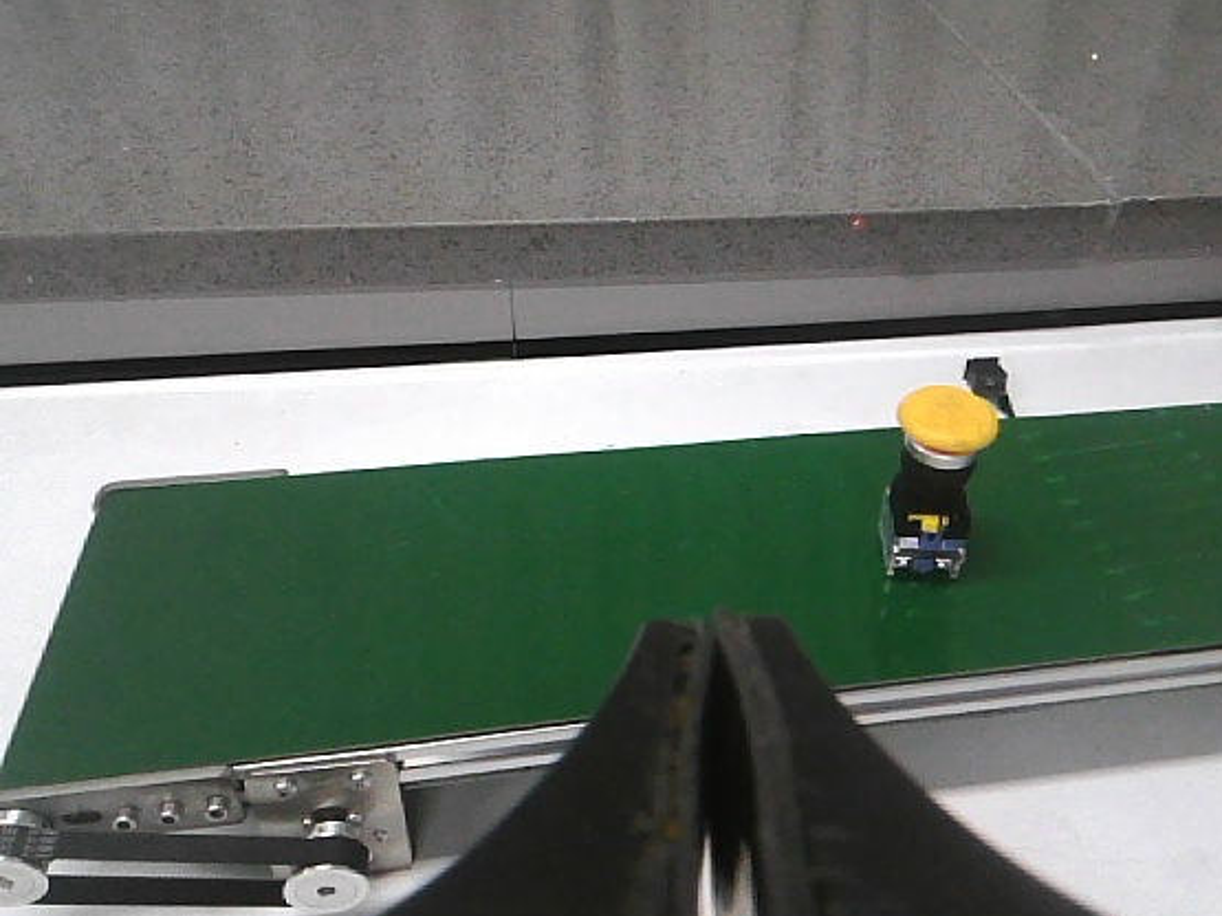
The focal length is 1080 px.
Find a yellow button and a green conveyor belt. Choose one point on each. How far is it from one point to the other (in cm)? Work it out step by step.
Yellow button: pixel (947, 419), depth ≈ 41.5 cm
Green conveyor belt: pixel (296, 613), depth ≈ 41.7 cm
Difference across the image ≈ 26.1 cm
Depth difference = 41.7 - 41.5 = 0.2 cm
Distance = √(difference across the image² + depth difference²) = √(26.1² + 0.2²) = 26.1 cm
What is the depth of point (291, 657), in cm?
40.0
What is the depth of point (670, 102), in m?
0.763
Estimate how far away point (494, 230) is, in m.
0.616
